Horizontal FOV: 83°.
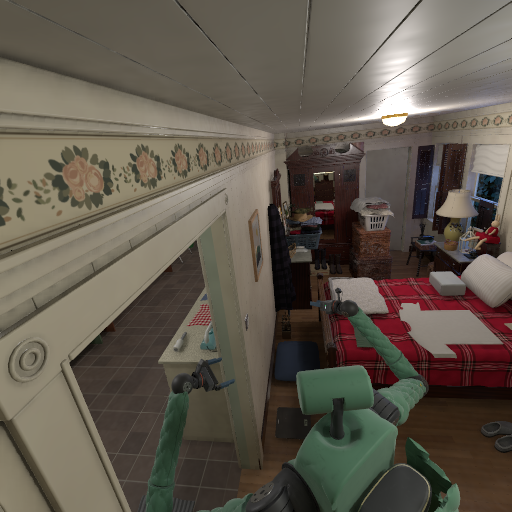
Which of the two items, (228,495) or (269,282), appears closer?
(228,495)

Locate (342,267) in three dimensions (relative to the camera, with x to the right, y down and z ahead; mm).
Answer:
(1626, 216, 5433)

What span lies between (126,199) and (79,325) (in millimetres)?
314

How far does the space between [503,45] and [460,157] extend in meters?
4.19

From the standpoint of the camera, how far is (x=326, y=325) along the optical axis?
9.050ft

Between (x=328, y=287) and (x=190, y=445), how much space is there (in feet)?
7.14

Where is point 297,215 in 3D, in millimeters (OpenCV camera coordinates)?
(611, -596, 4253)

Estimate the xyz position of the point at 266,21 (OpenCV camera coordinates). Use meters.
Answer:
(0.014, -0.305, 0.376)

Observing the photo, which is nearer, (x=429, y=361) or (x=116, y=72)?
(x=116, y=72)

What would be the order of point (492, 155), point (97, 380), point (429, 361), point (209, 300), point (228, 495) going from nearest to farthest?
point (209, 300), point (228, 495), point (429, 361), point (97, 380), point (492, 155)

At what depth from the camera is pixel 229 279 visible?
1.63m

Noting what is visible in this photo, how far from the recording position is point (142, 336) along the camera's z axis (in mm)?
4014

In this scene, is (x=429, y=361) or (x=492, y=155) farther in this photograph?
(x=492, y=155)

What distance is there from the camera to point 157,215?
799mm

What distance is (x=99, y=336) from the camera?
12.810ft

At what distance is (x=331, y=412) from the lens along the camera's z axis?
32.59 inches

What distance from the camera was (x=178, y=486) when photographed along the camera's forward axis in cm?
215.4

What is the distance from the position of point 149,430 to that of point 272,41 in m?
3.06

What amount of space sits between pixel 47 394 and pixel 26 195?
301 mm

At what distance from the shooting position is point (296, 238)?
13.855ft

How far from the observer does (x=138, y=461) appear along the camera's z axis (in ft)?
7.75

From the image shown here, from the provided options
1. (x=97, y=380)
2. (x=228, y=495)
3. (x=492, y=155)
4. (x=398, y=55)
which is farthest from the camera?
(x=492, y=155)

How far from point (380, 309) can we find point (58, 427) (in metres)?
2.88
